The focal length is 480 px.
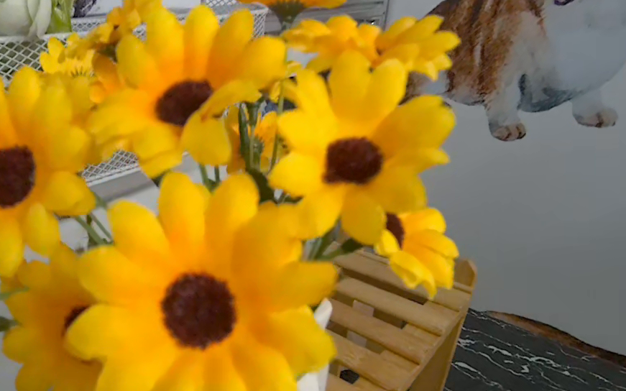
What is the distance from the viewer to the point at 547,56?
82.4cm

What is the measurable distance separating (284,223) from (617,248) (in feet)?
2.833

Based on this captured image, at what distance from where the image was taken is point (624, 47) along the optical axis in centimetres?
79.2

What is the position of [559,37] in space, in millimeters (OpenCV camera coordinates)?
(308, -189, 816)

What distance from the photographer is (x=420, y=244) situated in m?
0.133

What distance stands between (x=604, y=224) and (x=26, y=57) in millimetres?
802

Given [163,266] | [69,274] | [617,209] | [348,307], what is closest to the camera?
[163,266]

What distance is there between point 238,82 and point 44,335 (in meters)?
0.065

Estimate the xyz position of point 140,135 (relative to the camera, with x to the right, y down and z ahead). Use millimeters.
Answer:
(-31, -10, 84)

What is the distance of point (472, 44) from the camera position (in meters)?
0.858

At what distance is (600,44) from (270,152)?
0.800 m

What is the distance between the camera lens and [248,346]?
7.2 cm

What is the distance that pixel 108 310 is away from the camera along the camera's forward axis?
0.216ft

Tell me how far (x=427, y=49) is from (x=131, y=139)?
2.92 inches

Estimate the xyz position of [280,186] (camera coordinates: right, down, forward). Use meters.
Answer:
(-0.007, -0.001, 0.101)

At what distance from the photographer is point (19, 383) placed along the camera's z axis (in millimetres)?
89

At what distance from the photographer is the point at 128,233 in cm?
7.0

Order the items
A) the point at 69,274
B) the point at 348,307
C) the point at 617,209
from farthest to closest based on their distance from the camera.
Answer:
the point at 617,209 → the point at 348,307 → the point at 69,274

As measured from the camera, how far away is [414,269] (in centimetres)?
11.9

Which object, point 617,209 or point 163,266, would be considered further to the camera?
point 617,209

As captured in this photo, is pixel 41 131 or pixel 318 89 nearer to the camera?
pixel 41 131

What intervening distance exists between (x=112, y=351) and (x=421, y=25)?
0.104m

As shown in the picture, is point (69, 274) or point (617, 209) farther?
point (617, 209)
